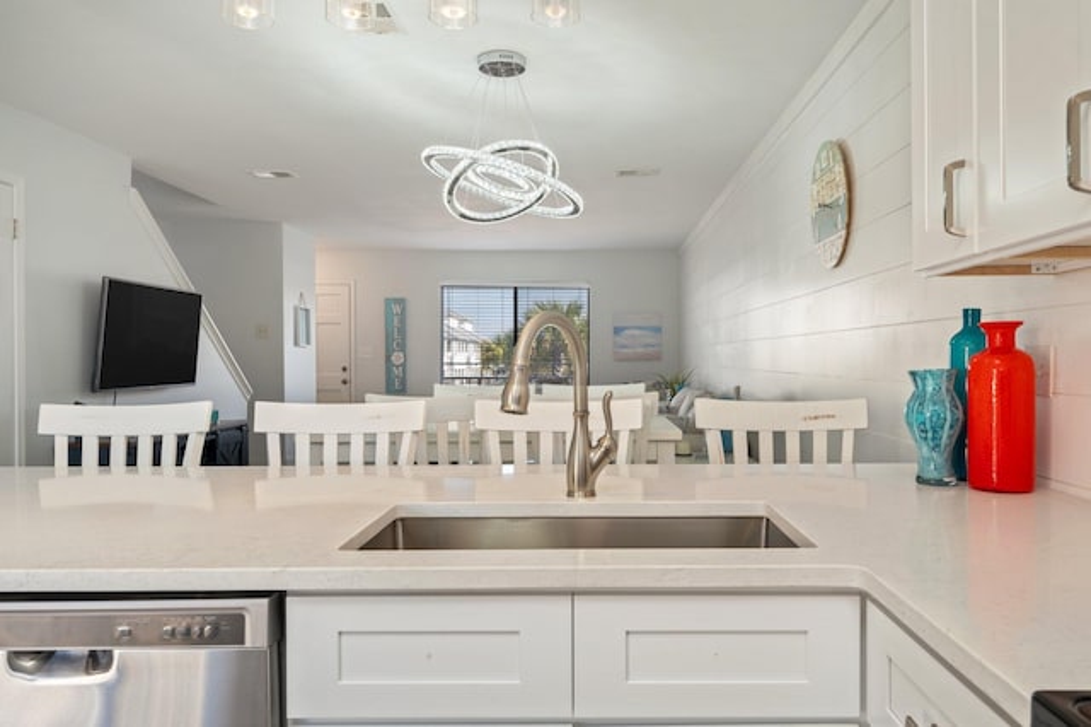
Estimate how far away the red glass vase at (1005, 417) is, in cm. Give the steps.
Edges: (1002, 320), (1002, 493)
Real size ≈ 32.7 cm
Apparent size = 493 − 320 = 173 px
Focal length ≈ 710 px
Depth = focal length × real size ÷ apparent size = 710 × 32.7 ÷ 173 = 134.2 cm
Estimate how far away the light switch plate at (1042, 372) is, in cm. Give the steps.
Edges: (1040, 344), (1040, 396)
Real size ≈ 10.6 cm
Apparent size = 396 − 344 = 52 px
Depth = focal length × real size ÷ apparent size = 710 × 10.6 ÷ 52 = 144.7 cm
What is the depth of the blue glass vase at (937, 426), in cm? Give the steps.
Edges: (933, 368), (933, 486)
Real size ≈ 23.7 cm
Apparent size = 486 − 368 = 118 px
Depth = focal length × real size ÷ apparent size = 710 × 23.7 ÷ 118 = 142.6 cm
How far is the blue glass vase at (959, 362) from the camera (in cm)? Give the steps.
Edges: (969, 308), (961, 481)
Real size ≈ 37.4 cm
Apparent size = √((969 − 961)² + (481 − 308)²) = 173 px
Depth = focal length × real size ÷ apparent size = 710 × 37.4 ÷ 173 = 153.5 cm
